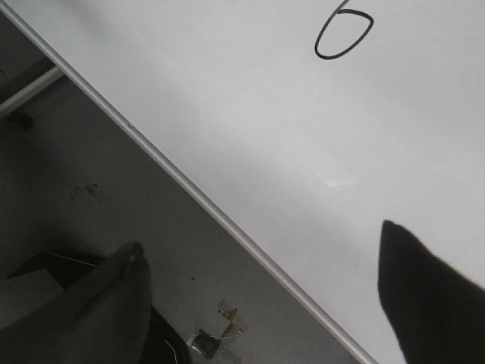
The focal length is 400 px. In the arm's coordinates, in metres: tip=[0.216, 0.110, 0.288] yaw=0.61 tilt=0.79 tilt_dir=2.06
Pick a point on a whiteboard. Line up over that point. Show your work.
Whiteboard: pixel (246, 118)
Where the gripper would land: (223, 332)
Error right in the image ≈ 0.008 m
Error up in the image ≈ 0.185 m
Image right, in the arm's axes = (cos(yaw), sin(yaw)) = (cos(0.61), sin(0.61)) = (0.820, 0.573)
Image up, in the arm's axes = (-sin(yaw), cos(yaw)) = (-0.573, 0.820)
Move = error right × image right + error up × image up = 0.008 × (0.820, 0.573) + 0.185 × (-0.573, 0.820) = (-0.099, 0.156) m
New position = tip + move = (0.216, 0.110) + (-0.099, 0.156) = (0.117, 0.266) m
Distance to move = √((-0.099)² + 0.156²) = 0.185 m
Lined up already (within 0.02 m)? 0.185 ≥ 0.02, so no
